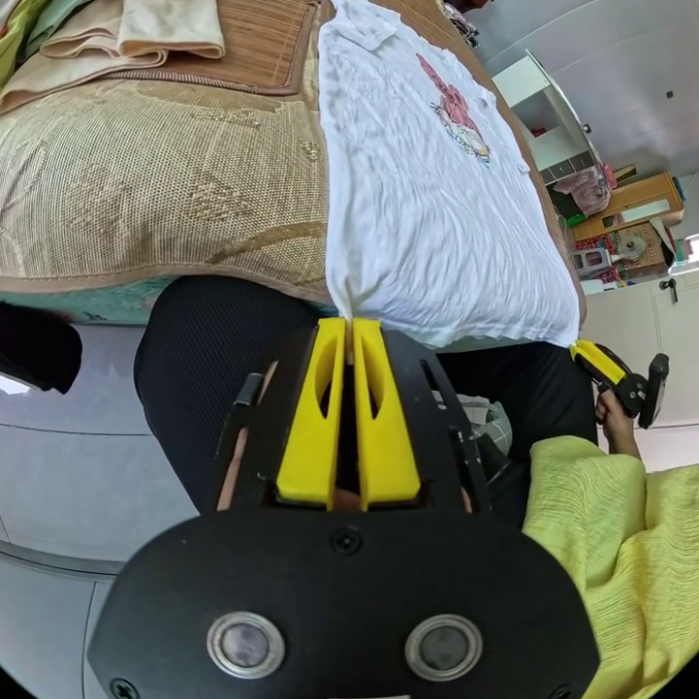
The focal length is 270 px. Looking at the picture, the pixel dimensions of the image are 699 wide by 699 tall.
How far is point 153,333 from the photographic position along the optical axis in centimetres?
15.8

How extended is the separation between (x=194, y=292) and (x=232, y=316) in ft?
0.107

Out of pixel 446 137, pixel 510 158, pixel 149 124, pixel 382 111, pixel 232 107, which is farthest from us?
pixel 510 158

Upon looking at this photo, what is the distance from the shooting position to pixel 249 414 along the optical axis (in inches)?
3.10

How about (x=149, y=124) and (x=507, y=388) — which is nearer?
(x=149, y=124)

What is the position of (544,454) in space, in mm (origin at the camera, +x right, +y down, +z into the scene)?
(228, 127, 261)

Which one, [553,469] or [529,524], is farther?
[553,469]

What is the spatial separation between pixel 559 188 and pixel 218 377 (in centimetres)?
382.8

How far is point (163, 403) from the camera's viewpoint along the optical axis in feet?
0.485

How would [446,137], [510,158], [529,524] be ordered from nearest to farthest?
[529,524] < [446,137] < [510,158]

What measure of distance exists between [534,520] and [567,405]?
368 millimetres

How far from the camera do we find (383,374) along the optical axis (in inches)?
3.64

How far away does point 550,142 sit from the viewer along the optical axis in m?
1.656

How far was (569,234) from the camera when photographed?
116.48 inches

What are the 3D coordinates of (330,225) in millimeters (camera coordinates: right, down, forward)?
(-11, -72, 149)

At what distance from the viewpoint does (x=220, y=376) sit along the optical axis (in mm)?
147

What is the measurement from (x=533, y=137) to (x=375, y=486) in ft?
10.340

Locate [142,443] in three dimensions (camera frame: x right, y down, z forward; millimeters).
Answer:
(-547, 259, 580)

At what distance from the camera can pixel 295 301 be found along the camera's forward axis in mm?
186

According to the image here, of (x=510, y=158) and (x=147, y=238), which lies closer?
(x=147, y=238)

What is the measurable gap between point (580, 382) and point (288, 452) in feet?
2.062

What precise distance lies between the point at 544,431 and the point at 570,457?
21.3cm

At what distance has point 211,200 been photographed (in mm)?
119
